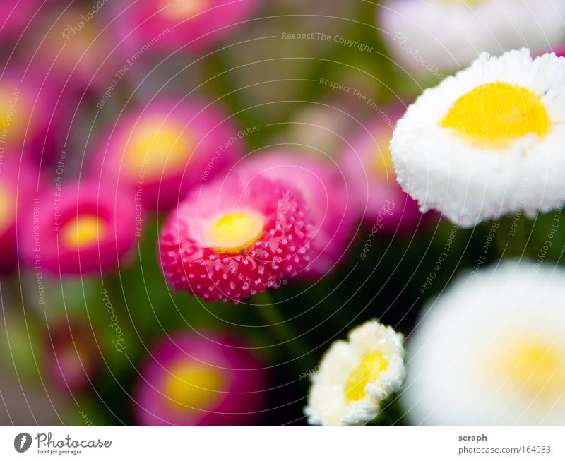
Operator: From this vantage point, how far off is the yellow disc floret at [497, 116]?
Robot: 12.5 cm
Operator: What distance separates the white daisy at [357, 376] from the camera?
Robot: 12.9 cm
Operator: distance camera the blooming daisy at [236, 238]
Robot: 13.3 cm
Operator: What distance is the spot at [32, 158] from the camera at?
Robot: 14.3 cm
Operator: Quick check: how far is the yellow disc floret at [497, 116] from the blooming daisy at [236, 238]?
Robot: 4.2 cm
Operator: How far is the spot at [526, 15] from me, looking through this camera?
Robot: 14.2 cm
